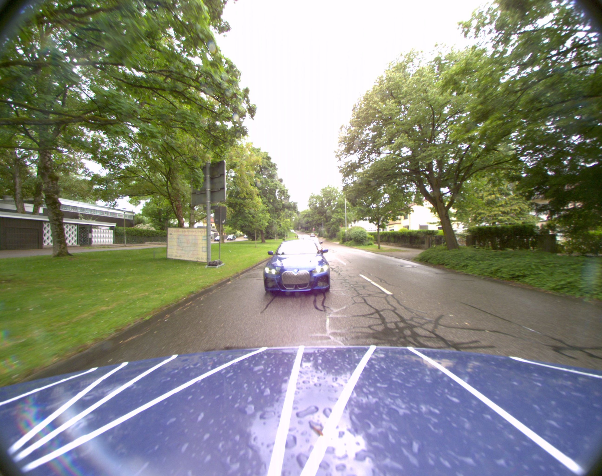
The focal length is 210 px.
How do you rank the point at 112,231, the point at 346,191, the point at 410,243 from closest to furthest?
the point at 346,191
the point at 410,243
the point at 112,231

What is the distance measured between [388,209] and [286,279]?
15413mm

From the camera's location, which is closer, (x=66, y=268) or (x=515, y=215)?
(x=66, y=268)

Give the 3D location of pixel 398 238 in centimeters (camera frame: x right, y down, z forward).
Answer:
(1178, -28, 2596)

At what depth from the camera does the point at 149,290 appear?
6.18 meters

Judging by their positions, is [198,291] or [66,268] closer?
[198,291]

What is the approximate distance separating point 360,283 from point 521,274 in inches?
204

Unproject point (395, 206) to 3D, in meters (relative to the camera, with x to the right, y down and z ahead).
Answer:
(8.96, -3.27, 20.37)

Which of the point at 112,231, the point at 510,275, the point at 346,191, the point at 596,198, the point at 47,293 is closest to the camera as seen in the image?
the point at 47,293

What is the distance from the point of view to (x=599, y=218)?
8.90 m

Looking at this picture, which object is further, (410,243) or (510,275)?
(410,243)

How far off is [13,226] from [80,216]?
13103 mm

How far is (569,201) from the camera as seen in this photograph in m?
8.47

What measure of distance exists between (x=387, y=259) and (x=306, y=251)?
8.69m

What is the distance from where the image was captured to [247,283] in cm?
812

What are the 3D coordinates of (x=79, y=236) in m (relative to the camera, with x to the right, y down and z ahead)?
(-26.36, -0.50, 25.01)

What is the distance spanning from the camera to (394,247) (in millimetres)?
24569

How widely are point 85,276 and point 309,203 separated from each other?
49949 millimetres

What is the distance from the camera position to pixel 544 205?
10.9 metres

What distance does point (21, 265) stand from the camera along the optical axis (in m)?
9.21

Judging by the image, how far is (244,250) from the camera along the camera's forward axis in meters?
21.5

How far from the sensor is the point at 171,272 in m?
8.83

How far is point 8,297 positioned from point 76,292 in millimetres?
1134
